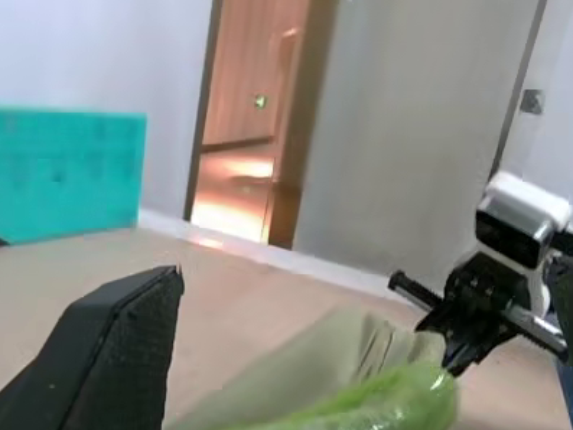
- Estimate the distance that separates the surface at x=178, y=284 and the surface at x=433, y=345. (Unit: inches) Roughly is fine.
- 8 inches
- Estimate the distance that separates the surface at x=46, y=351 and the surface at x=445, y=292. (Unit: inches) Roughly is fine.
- 12 inches
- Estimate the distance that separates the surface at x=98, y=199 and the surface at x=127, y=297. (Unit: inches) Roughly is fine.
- 30 inches
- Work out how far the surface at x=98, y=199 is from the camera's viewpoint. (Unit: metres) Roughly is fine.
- 0.80 metres
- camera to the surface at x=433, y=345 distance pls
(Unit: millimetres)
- 266 millimetres
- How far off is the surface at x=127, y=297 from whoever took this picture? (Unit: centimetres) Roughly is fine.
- 8 centimetres
